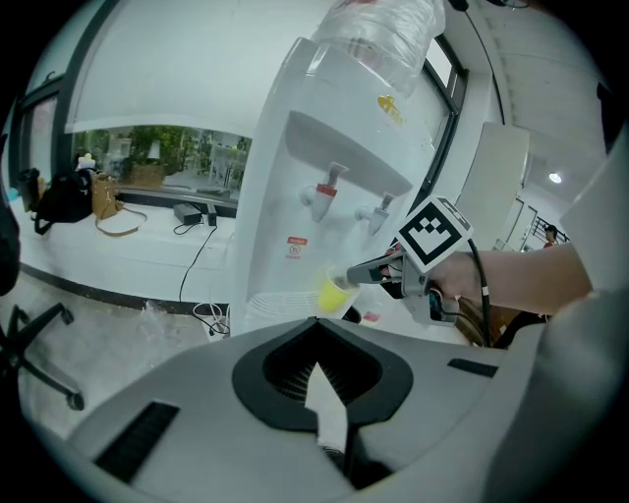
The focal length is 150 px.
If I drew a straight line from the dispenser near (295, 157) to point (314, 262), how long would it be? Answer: 186mm.
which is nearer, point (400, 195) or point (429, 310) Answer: Point (429, 310).
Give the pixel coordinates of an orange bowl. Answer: Not visible.
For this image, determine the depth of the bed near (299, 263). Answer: Not in view.
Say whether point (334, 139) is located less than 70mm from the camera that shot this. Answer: Nope.
